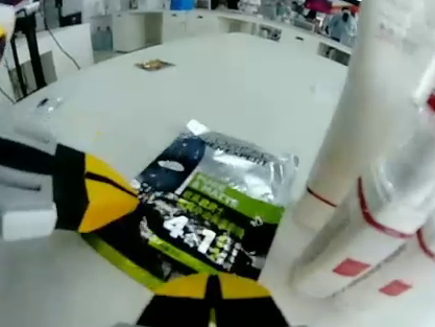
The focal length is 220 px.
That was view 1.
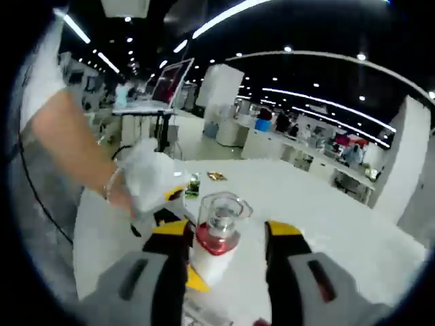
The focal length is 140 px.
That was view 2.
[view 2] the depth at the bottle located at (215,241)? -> 12.1 cm
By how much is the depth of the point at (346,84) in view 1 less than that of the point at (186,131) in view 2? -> 189.8 cm
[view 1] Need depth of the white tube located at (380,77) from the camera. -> 7.5 cm
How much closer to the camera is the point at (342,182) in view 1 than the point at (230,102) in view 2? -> 440.8 cm
